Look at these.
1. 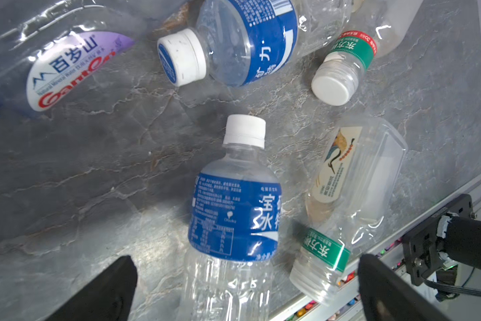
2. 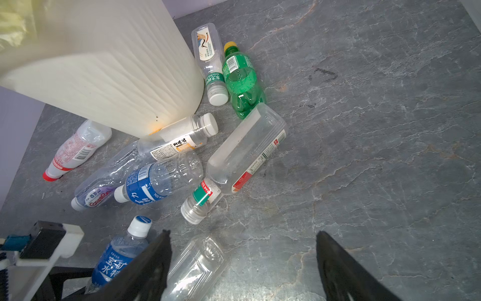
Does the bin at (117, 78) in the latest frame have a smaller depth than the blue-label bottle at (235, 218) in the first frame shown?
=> No.
